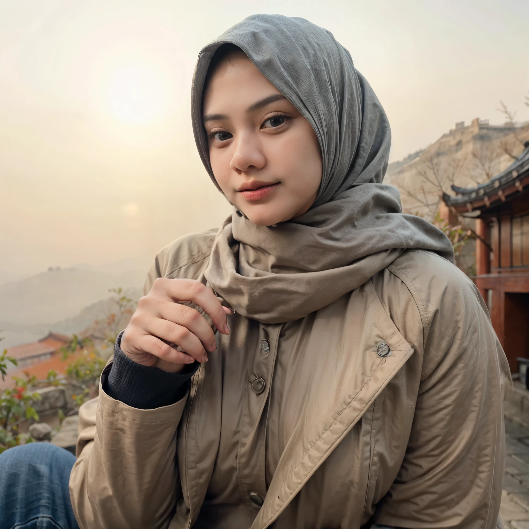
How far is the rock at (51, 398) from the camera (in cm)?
283.4
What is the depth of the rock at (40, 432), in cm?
260.7
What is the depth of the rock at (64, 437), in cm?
257.0
